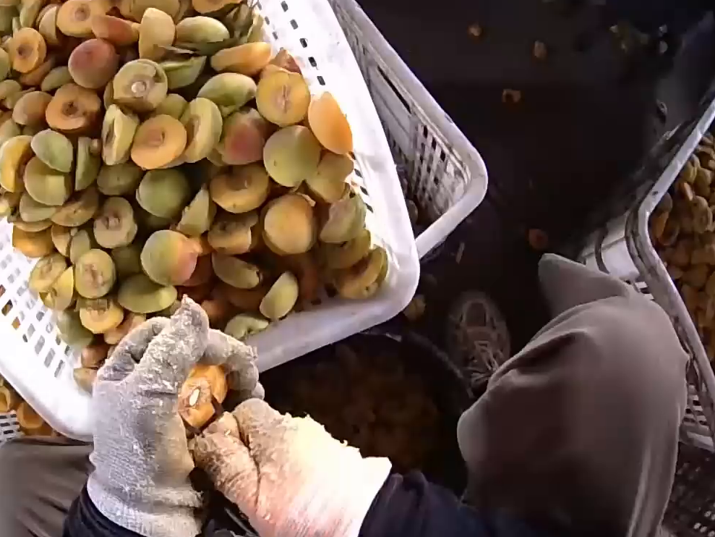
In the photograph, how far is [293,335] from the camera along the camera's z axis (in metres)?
0.366

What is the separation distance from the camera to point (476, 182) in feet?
1.385

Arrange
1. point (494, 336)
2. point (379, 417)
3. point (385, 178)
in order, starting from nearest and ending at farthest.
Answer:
1. point (385, 178)
2. point (379, 417)
3. point (494, 336)

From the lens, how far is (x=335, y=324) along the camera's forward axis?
0.366m

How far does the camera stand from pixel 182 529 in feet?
0.625

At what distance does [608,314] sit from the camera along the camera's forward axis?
248 millimetres

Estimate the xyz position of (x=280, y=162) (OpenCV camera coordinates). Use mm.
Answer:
(-58, -84, 342)

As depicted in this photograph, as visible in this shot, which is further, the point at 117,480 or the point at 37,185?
the point at 37,185

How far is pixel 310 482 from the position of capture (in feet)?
0.640

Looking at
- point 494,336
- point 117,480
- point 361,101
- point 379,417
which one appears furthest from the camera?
point 494,336

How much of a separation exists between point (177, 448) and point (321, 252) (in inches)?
9.46

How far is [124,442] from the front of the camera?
178 millimetres

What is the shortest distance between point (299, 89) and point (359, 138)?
2.86 inches

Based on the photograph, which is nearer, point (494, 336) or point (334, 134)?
point (334, 134)

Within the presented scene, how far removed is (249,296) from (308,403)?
0.818 ft

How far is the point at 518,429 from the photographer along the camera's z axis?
0.275 metres

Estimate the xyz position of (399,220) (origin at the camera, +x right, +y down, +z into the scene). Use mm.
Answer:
(33, -37, 340)

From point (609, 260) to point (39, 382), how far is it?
2.144ft

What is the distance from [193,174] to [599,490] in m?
0.395

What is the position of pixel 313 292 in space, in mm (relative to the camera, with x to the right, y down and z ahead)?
(-40, 22, 399)

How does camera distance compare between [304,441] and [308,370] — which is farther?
[308,370]

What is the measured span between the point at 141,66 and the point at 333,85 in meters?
0.156

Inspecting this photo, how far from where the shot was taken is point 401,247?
357 millimetres
